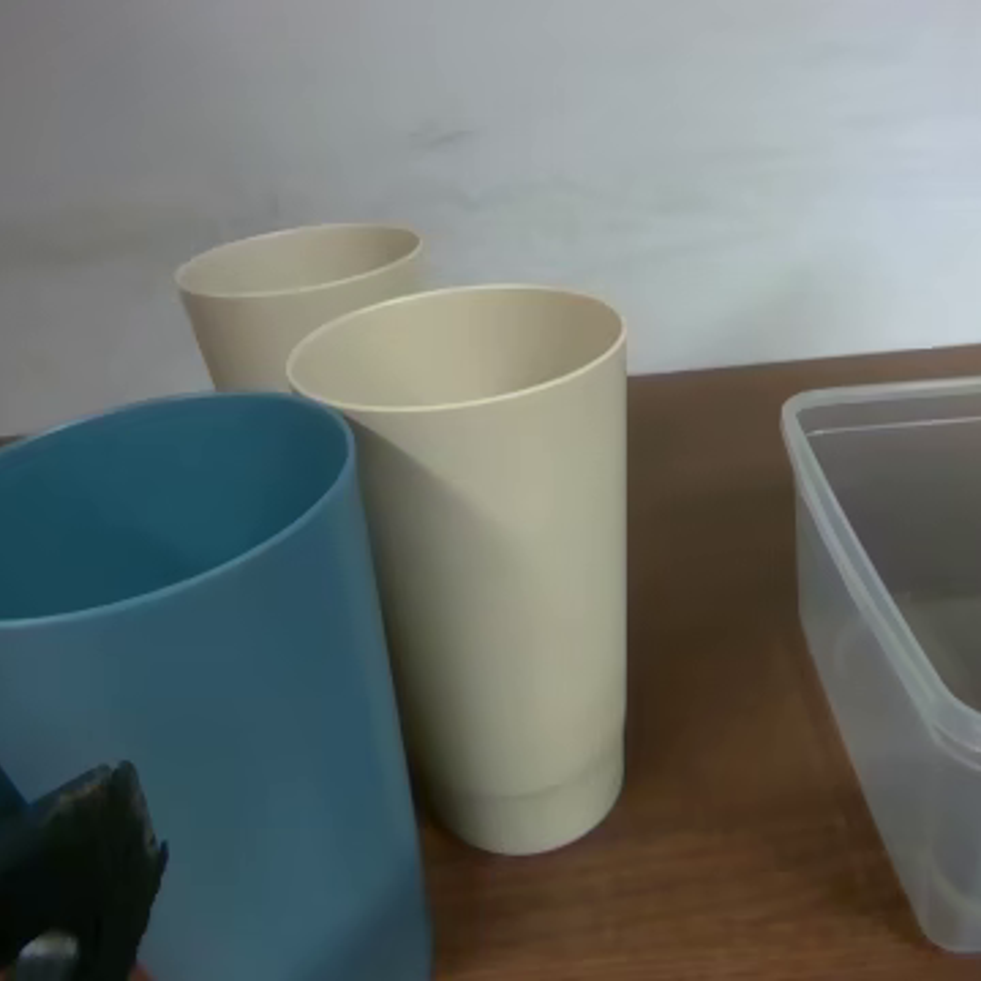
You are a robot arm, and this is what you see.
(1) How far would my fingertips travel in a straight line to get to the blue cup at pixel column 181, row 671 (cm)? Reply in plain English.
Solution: The Euclidean distance from the gripper fingertips to the blue cup at pixel column 181, row 671 is 10.3 centimetres.
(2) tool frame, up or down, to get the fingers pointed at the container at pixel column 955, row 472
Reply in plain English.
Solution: To aim directly at the container at pixel column 955, row 472, the end effector must shift, in its own frame, down.
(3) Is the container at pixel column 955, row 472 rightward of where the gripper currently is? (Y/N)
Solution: Y
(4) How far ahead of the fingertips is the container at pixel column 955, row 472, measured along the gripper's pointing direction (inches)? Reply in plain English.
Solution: The approach depth from the fingertips to the container at pixel column 955, row 472 is about 10.1 inches.
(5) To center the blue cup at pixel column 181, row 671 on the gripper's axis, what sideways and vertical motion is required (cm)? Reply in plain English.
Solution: The sideways and vertical offset from the gripper's axis to the blue cup at pixel column 181, row 671 is 7.6 centimetres to the left and 3.1 centimetres down.
